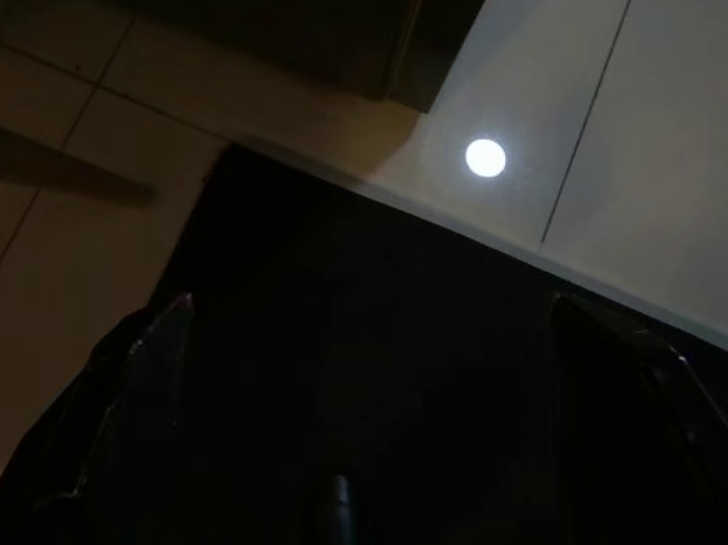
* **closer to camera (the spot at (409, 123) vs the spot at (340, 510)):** the spot at (340, 510)
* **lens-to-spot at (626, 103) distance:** 79.3 cm
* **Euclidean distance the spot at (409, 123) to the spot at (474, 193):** 12.1 cm
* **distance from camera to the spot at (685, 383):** 7.9 cm
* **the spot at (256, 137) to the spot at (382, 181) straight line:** 17.1 cm
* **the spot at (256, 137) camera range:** 74.8 cm
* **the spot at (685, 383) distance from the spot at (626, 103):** 81.2 cm
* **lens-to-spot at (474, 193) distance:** 74.8 cm
